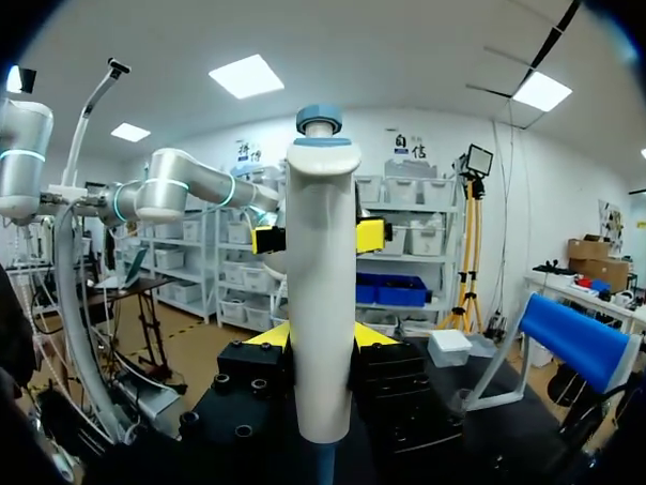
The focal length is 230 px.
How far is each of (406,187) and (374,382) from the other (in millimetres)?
1906

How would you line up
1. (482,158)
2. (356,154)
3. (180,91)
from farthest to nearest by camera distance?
(180,91)
(482,158)
(356,154)

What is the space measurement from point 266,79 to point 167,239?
2261 millimetres

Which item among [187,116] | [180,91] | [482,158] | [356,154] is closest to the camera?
[356,154]

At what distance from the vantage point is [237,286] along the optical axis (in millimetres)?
2160

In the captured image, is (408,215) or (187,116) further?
(187,116)

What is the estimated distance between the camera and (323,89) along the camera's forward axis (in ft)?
6.567

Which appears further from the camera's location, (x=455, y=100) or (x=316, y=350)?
(x=455, y=100)

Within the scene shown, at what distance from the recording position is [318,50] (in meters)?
1.390

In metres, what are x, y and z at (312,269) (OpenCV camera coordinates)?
(-0.003, 0.009, 0.075)

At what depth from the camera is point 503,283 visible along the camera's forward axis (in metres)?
1.969

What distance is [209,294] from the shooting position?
2.472m

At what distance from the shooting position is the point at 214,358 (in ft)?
5.321

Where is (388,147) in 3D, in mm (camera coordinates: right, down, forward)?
(731, -1059, 2282)

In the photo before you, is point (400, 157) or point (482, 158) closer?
point (482, 158)

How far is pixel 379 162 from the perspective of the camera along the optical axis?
91.17 inches

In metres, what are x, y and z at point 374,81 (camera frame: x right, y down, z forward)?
(0.515, -1.595, 1.789)

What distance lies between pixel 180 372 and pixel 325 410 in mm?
1916

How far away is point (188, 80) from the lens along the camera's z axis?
5.179ft

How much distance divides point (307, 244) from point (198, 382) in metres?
1.811

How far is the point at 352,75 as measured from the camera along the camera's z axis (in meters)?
1.724

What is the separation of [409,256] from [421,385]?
1801 millimetres

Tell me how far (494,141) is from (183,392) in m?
3.891
